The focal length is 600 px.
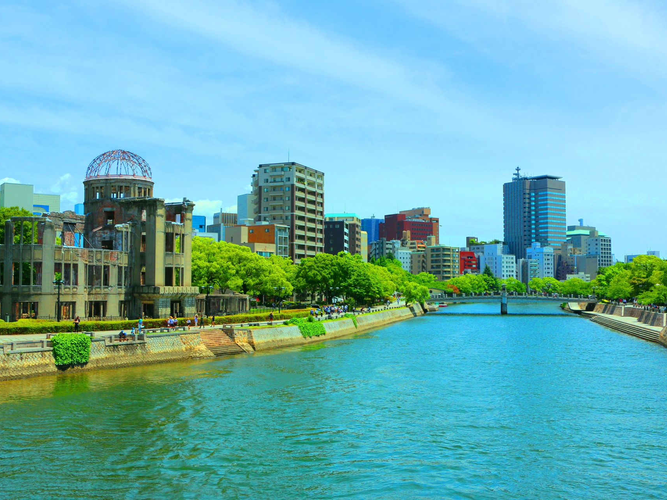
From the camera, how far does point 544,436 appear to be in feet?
108

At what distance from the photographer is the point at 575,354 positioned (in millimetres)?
67617

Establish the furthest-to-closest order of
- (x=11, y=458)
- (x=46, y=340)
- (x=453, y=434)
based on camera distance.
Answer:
1. (x=46, y=340)
2. (x=453, y=434)
3. (x=11, y=458)

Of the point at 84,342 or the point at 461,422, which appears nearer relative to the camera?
the point at 461,422

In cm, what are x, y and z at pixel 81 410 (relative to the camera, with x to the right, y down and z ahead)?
(-1563, 998, 3710)

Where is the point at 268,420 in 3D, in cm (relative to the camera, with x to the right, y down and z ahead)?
(-391, 1022, 3581)

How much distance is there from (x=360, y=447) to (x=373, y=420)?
16.9ft

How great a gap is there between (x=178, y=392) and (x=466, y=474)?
23275 mm

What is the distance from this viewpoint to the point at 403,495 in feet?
81.8

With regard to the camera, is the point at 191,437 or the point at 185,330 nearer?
the point at 191,437

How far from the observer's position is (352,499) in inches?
967

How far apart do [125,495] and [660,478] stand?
23.2 m

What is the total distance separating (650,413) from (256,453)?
25504mm

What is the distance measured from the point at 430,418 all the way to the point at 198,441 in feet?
46.2

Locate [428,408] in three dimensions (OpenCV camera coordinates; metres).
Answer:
(6.23, 10.45, 39.43)

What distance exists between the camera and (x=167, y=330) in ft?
198

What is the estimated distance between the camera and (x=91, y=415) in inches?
1426

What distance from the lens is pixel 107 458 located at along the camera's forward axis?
2860 cm

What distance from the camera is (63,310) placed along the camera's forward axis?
63414 millimetres

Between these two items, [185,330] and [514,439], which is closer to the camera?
[514,439]

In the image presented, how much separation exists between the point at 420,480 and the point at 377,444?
5.28 metres

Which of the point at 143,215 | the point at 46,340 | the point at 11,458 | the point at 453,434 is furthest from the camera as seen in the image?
the point at 143,215

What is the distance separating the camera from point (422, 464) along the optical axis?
2848 cm
